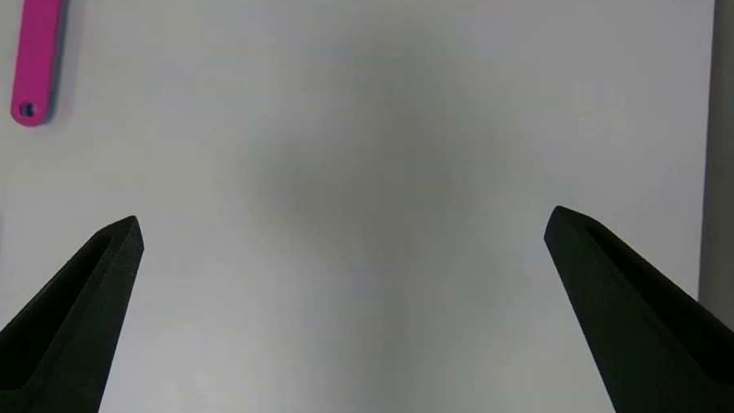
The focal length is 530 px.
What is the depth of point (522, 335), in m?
0.316
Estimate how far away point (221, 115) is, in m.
0.312
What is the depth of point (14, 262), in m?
0.307
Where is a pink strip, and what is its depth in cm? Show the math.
Location: (32, 88)
Opposite edges: (20, 36), (60, 40)
Size in pixels = √((60 - 20)² + (40 - 36)²) = 40 px
Real size ≈ 2.3 cm
Distance from the camera = focal length × real size / size in pixels = 530 × 2.3 / 40 = 30.5 cm
